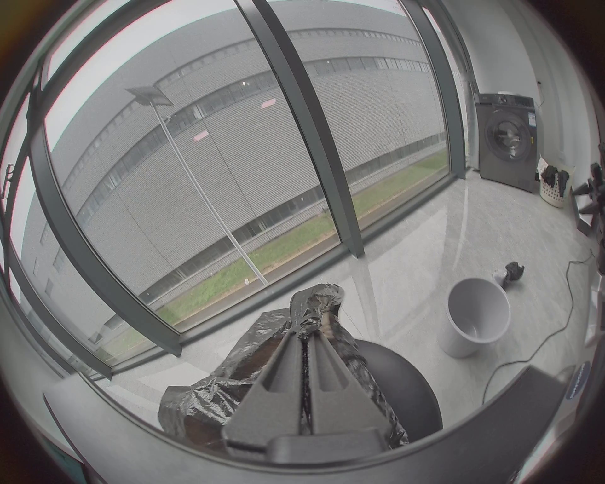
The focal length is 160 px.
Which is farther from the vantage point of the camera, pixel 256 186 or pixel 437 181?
pixel 437 181

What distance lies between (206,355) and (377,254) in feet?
4.12

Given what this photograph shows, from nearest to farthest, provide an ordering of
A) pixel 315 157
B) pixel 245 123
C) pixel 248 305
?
pixel 245 123 → pixel 315 157 → pixel 248 305

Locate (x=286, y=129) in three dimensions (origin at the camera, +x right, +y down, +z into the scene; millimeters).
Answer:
(-77, -540, 683)

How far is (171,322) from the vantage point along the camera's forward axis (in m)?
0.87

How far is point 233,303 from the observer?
98.3 centimetres

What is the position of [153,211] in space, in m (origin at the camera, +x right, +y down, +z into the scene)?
(-0.722, -0.151, 0.608)

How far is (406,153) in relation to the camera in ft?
3.18

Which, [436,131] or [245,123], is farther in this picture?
[436,131]

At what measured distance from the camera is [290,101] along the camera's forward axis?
614 millimetres

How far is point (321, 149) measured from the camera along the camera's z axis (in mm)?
680

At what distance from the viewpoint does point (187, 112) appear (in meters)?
0.49

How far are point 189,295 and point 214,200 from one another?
60.6cm

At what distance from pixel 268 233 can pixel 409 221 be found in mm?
1004

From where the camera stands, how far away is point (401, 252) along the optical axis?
897 millimetres

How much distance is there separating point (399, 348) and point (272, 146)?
103.8 centimetres

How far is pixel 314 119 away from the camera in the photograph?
599 mm

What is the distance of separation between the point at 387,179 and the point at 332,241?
0.58 m

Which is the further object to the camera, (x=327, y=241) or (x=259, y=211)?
(x=327, y=241)

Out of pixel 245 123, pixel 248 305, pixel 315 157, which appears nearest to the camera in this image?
pixel 245 123

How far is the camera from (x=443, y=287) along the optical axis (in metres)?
0.61

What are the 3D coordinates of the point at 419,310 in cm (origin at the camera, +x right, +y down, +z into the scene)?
(51.7, 30.2, 59.5)

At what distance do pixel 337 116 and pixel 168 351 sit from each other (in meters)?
1.83
